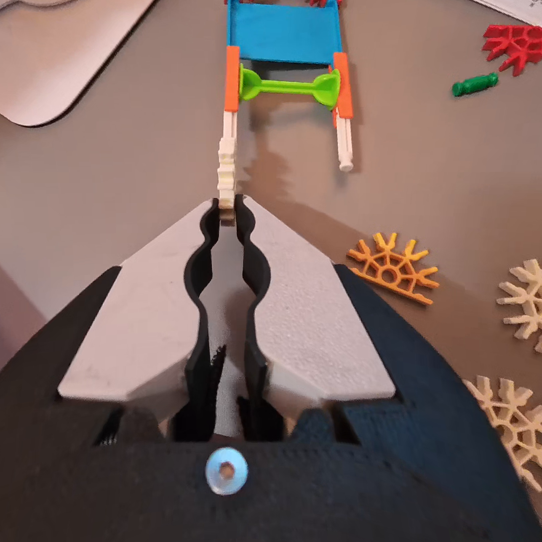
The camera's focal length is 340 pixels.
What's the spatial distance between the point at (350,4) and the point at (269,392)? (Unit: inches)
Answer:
about 8.2 inches
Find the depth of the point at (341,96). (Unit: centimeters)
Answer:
about 16.1 centimeters
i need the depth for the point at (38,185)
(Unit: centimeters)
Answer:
about 17.8 centimeters
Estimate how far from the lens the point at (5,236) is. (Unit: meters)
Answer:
about 0.175 meters
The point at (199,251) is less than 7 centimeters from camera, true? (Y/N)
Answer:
N
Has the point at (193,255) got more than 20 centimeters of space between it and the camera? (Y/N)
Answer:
N
